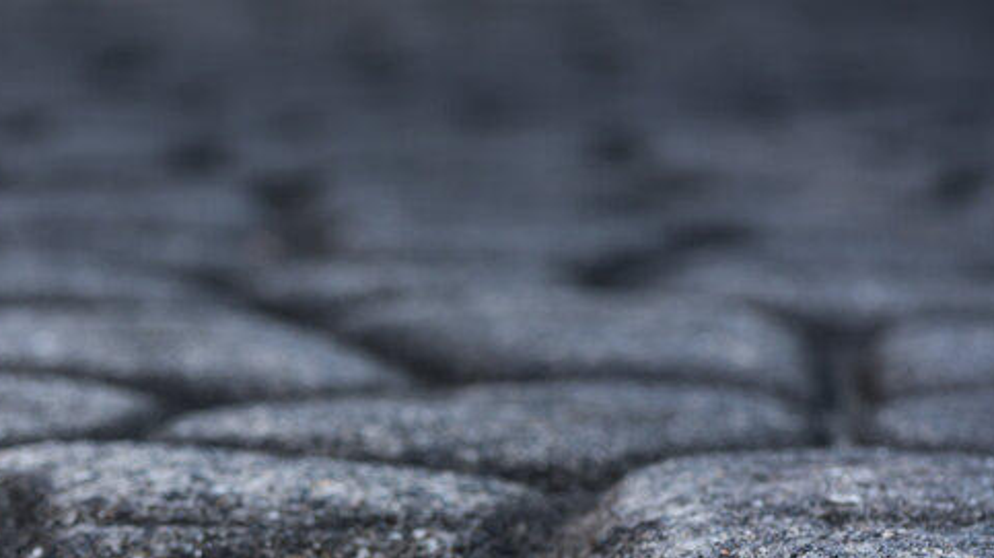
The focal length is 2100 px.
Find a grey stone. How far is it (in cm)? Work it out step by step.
Location: (515, 431)
Edges: (169, 431), (811, 431)
Apparent span = 811 − 169 = 642 px
Actual span ≈ 14.0 cm
Depth = focal length × actual span ÷ apparent span = 2100 × 14.0 ÷ 642 = 45.8 cm
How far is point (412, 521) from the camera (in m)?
0.409
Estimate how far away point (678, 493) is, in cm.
41.4
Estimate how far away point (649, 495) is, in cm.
41.5
